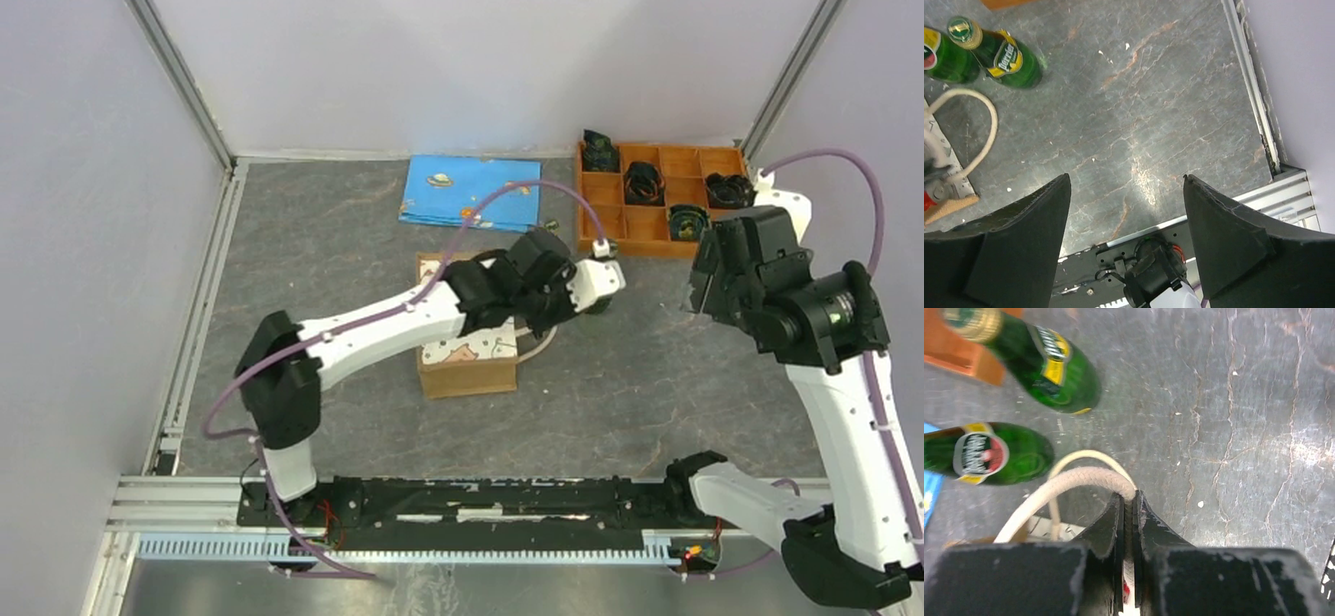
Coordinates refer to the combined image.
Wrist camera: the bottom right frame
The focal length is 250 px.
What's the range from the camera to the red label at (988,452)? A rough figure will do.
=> 21 centimetres from the camera.
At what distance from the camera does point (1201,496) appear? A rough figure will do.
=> 30 centimetres or so.
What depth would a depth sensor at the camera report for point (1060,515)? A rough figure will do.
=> Close to 32 centimetres.
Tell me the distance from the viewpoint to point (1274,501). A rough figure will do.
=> 28 centimetres.
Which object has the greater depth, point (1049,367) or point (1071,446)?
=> The farther one is point (1071,446).
